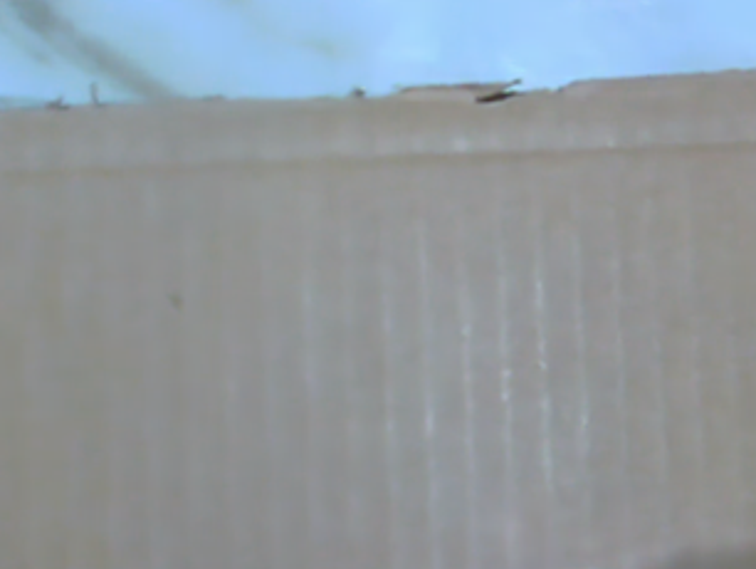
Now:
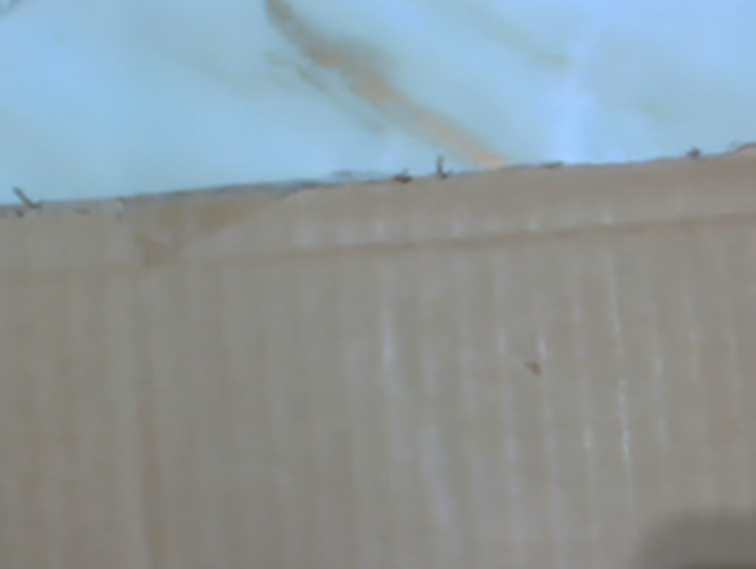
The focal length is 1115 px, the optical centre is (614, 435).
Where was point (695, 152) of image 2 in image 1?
[359, 92]
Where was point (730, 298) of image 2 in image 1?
[387, 240]
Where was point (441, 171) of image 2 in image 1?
[96, 100]
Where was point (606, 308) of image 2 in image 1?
[260, 244]
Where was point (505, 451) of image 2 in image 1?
[147, 385]
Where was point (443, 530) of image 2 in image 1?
[78, 463]
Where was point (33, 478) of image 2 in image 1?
out of view
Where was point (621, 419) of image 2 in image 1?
[269, 357]
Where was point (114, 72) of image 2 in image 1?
out of view
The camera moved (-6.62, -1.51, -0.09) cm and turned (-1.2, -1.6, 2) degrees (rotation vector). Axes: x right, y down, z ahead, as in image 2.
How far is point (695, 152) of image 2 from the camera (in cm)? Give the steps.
Same point in image 1: (359, 92)
Lens distortion: small
Without the rotation = (359, 92) rotated by (1.2, 1.6, -2) degrees = (378, 77)
Disparity in x = 378 - 695 = -317 px
Pixels from centre = 378 - 614 = -236 px
Depth = (focal length * move right - pixels from centre * move ahead) / disparity = (1115 * (-6.62) - (-236) * (-0.09)) / (-317) = (-7381.3 - 21.24) / (-317) = -7402.54 / (-317) = 23.4 cm
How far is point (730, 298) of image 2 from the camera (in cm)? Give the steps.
Same point in image 1: (387, 240)
Lens distortion: small
Without the rotation = (387, 240) rotated by (1.2, 1.6, -2) degrees = (411, 224)
Disparity in x = 411 - 730 = -319 px
Pixels from centre = 411 - 614 = -203 px
Depth = (focal length * move right - pixels from centre * move ahead) / disparity = (1115 * (-6.62) - (-203) * (-0.09)) / (-319) = (-7381.3 - 18.27) / (-319) = -7399.57 / (-319) = 23.2 cm
